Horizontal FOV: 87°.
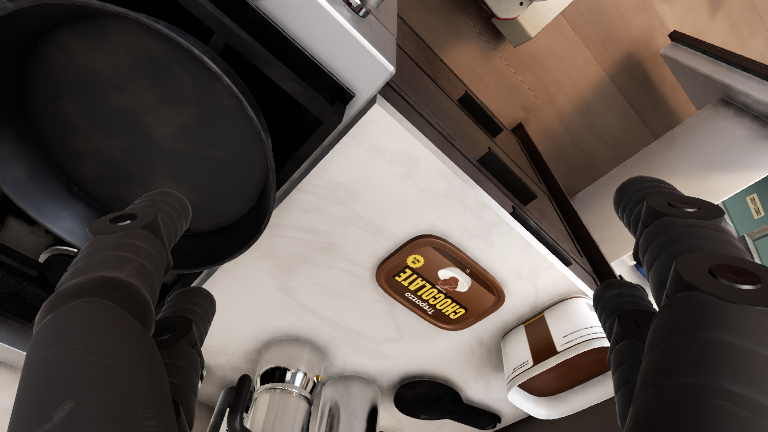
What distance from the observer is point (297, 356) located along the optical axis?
1.955 feet

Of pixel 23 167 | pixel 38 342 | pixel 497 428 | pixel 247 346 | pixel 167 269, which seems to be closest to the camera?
pixel 38 342

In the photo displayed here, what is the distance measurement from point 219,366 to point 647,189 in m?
0.702

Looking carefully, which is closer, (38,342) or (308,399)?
(38,342)

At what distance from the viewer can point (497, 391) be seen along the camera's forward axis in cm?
68.7

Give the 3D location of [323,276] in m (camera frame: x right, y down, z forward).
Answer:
(-0.081, 0.081, 0.542)

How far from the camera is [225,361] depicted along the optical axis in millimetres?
660

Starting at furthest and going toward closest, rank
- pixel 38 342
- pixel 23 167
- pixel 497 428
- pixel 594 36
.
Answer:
pixel 594 36 > pixel 497 428 > pixel 23 167 > pixel 38 342

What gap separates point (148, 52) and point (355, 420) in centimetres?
54.1

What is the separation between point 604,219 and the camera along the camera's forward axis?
3.165 feet

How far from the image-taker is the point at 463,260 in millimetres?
507

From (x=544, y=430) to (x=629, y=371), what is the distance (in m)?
0.710

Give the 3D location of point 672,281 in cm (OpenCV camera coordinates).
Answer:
(5.2, 1.2, 7.4)

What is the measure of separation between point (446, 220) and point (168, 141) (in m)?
0.305

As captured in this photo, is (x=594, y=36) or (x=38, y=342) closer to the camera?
(x=38, y=342)

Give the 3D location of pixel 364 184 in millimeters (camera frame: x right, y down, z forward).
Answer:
(-22, -35, 457)

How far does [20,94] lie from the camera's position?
363mm

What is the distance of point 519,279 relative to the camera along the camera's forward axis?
53.5 centimetres

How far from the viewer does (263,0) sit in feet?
1.182

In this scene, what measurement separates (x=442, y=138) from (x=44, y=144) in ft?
1.536

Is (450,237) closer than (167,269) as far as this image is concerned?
No

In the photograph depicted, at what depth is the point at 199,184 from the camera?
415 millimetres

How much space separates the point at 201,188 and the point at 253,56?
0.151 m
